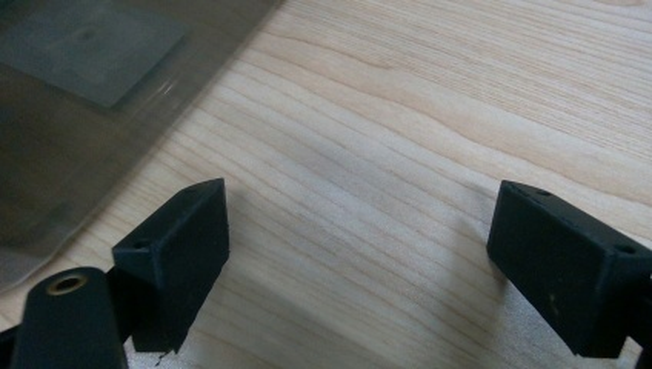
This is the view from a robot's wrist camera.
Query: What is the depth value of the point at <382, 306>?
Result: 0.094 m.
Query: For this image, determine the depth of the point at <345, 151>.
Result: 0.118 m, roughly.
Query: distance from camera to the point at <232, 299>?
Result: Depth: 0.095 m.
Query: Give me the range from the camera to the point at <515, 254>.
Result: About 0.080 m.
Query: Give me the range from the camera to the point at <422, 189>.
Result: Close to 0.111 m.
